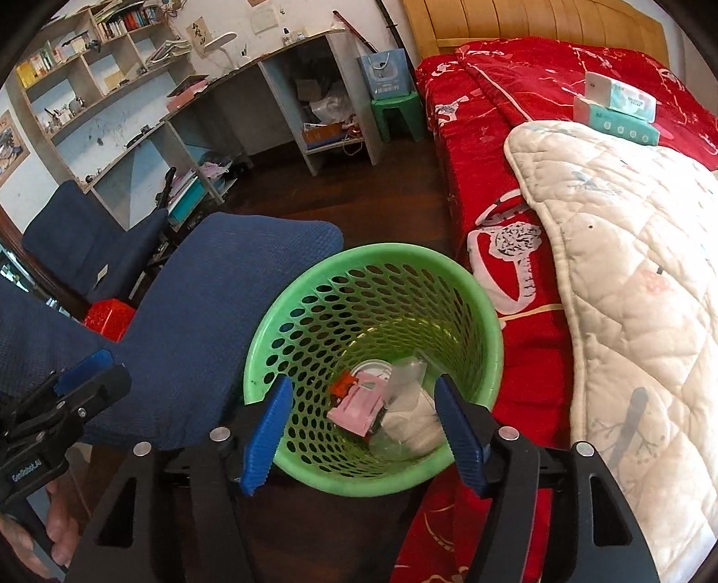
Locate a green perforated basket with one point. <376, 253>
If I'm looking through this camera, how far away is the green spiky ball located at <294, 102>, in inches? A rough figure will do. Can't see any green spiky ball.
